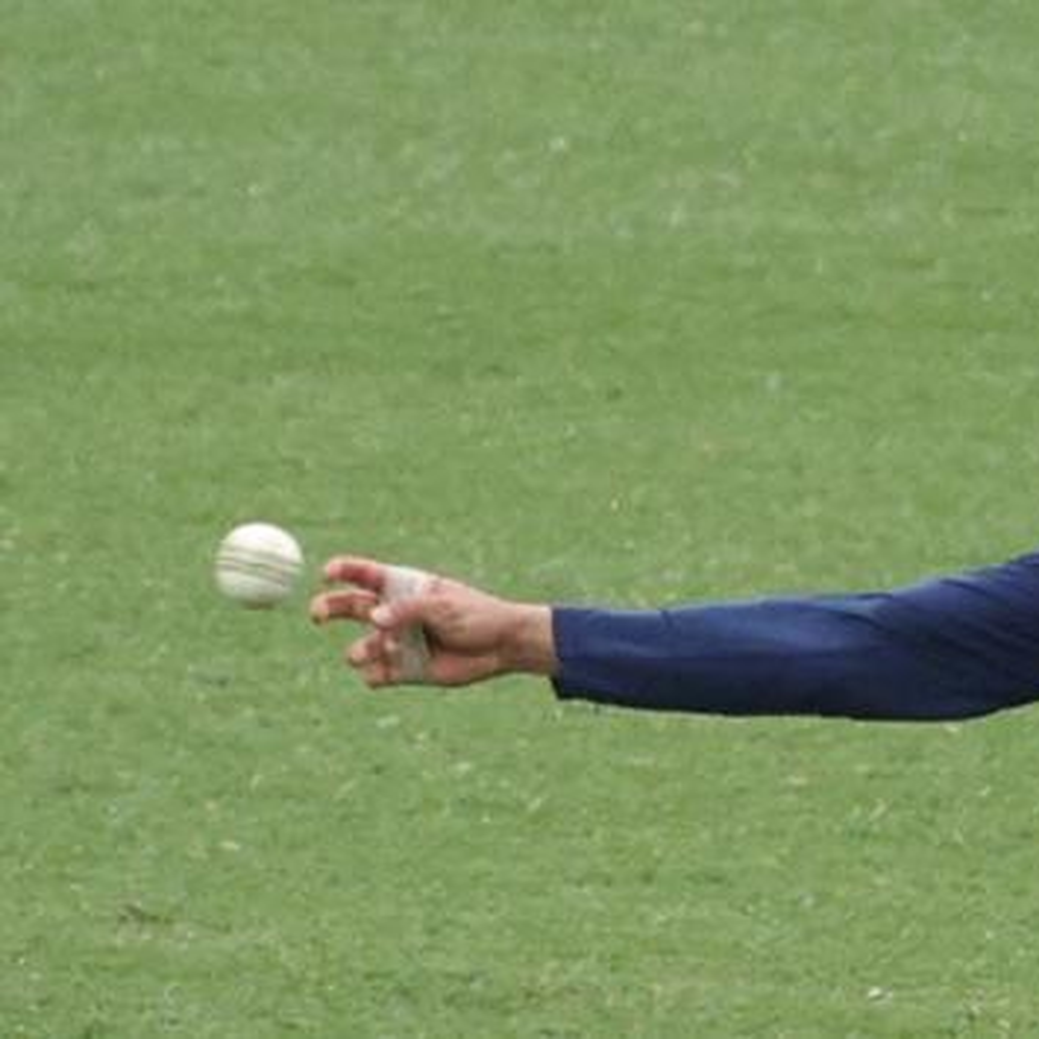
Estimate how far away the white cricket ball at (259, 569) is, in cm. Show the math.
Opposite edges: (212, 564), (305, 564)
True span: about 14.8 cm
Span in the image = 305 - 212 = 93 px
Focal length: about 8960 px
Distance from the camera = focal length * true span / span in the image = 8960 * 14.8 / 93 = 1425.9 cm
